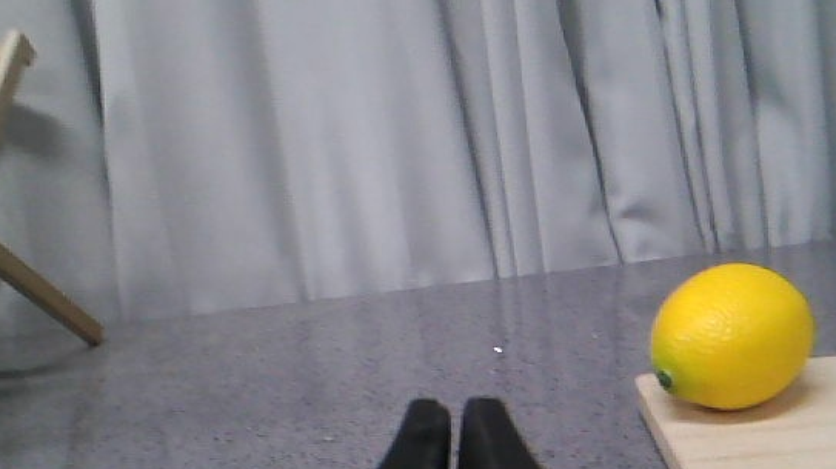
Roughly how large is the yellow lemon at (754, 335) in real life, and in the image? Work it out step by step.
Physical size ≈ 7.6 cm
Endpoints: (652, 335), (813, 335)
Size in pixels = 813 − 652 = 161 px
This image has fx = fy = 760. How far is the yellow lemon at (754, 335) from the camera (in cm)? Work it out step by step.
Distance = focal length × physical size ÷ size in pixels = 760 × 7.6 ÷ 161 = 35.9 cm
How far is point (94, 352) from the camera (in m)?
0.67
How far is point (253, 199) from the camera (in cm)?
73.0
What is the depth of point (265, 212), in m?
0.74
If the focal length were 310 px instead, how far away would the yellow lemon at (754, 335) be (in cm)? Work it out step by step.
Distance = focal length × physical size ÷ size in pixels = 310 × 7.6 ÷ 161 = 14.6 cm
